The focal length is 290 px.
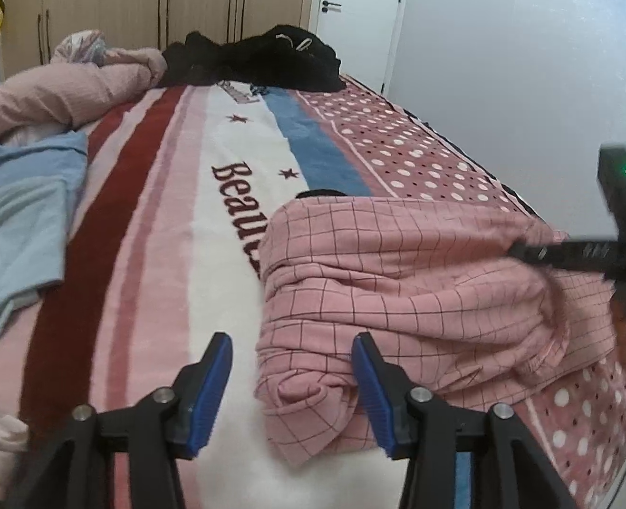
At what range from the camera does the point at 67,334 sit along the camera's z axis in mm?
159

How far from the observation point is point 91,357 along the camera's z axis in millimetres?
153

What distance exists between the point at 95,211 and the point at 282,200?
0.23 m

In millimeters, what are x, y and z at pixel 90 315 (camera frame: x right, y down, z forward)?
(-175, 47, 177)

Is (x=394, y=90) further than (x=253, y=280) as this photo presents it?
Yes

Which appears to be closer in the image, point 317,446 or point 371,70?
point 317,446

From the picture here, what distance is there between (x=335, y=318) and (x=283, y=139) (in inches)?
14.93

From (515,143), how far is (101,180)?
6.399 feet

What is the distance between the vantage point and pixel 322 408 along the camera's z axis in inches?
4.42

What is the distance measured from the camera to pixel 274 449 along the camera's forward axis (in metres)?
0.14

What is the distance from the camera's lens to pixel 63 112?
1.360 feet

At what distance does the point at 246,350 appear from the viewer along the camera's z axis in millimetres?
185

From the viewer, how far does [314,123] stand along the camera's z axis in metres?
0.51

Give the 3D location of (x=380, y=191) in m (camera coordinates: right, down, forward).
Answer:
(0.087, -0.080, 0.361)

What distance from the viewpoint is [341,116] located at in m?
0.58

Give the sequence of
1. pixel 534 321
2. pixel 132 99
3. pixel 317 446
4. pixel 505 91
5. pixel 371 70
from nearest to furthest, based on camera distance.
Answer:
pixel 317 446 < pixel 534 321 < pixel 132 99 < pixel 505 91 < pixel 371 70

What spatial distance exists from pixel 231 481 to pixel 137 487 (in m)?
0.12
